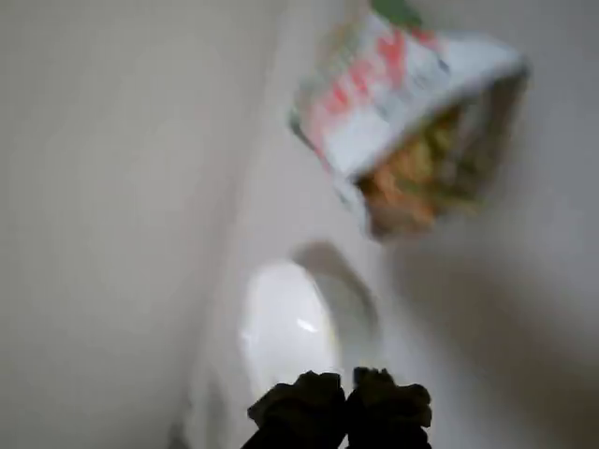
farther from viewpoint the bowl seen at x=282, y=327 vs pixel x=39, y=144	pixel x=39, y=144
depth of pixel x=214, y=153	0.542 meters
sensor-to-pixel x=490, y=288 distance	0.240 meters
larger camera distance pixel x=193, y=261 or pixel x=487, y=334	pixel x=193, y=261
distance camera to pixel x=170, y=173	0.525 meters
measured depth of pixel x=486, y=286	0.243 meters
